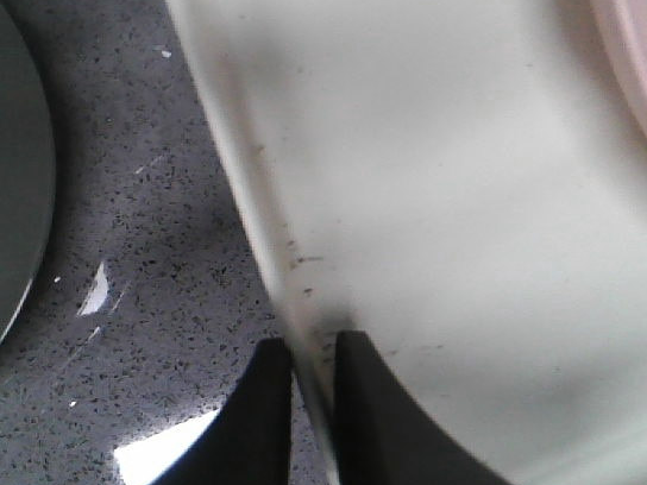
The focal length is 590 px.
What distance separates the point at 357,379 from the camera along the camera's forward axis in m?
0.097

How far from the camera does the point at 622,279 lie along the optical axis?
0.463 ft

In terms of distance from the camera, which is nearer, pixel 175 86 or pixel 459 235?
pixel 459 235

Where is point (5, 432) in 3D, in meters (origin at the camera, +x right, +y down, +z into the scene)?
(-0.145, 0.087, 0.269)

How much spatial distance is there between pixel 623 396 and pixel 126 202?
0.715ft

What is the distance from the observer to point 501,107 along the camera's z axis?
0.133m

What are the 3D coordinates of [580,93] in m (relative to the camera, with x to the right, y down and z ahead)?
(0.059, -0.034, 0.135)

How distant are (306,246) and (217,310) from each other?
15.6cm

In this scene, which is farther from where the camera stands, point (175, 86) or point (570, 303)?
point (175, 86)

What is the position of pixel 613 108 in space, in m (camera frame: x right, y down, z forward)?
(0.067, -0.031, 0.136)

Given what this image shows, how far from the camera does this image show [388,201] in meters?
0.131

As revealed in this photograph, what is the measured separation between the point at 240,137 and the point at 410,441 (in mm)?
74

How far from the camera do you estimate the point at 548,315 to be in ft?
0.457

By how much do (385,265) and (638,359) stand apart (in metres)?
0.067

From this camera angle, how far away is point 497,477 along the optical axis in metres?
0.073

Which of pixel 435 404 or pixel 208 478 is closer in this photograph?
pixel 208 478

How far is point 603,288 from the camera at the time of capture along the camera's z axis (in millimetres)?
141

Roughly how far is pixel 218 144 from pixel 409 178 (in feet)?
0.145

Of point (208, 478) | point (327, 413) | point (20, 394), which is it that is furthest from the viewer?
point (20, 394)

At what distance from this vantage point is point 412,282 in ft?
0.438

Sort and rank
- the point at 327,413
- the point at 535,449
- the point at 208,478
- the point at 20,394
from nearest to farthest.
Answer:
1. the point at 208,478
2. the point at 327,413
3. the point at 535,449
4. the point at 20,394

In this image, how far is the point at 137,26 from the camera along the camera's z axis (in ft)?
0.920

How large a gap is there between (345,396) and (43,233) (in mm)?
195
